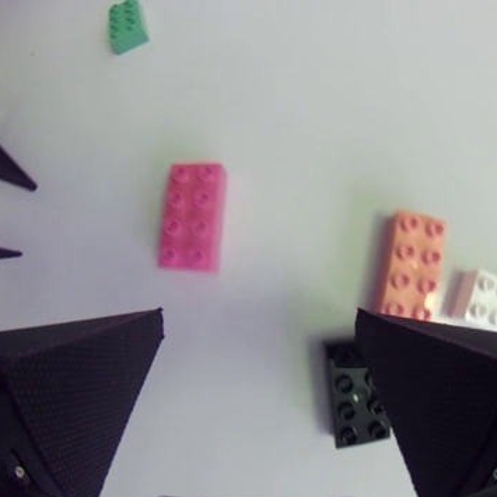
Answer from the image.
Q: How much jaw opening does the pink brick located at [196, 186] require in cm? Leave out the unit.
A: 3
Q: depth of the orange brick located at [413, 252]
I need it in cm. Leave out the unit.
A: 16
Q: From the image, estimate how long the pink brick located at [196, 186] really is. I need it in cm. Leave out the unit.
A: 6
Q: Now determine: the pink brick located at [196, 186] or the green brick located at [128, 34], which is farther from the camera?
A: green brick
